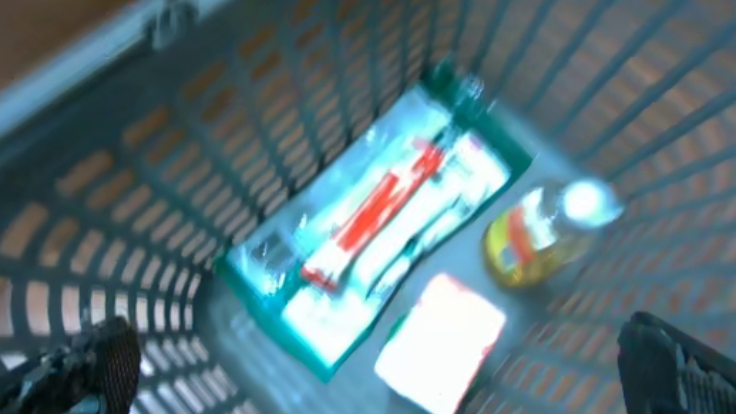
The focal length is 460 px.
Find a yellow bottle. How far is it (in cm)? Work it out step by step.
Position in the image: (541, 235)
Opposite edges: (522, 198), (575, 259)
Size in pixels = √((575 − 522)² + (259 − 198)²) = 81 px
Physical size ≈ 5.5 cm
Distance = focal length × physical size / size in pixels = 460 × 5.5 / 81 = 31.2 cm
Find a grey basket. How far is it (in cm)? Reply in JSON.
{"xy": [639, 29], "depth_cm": 31.3}
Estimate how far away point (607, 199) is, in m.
0.28
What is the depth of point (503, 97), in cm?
45.7
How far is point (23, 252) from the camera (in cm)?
21.5
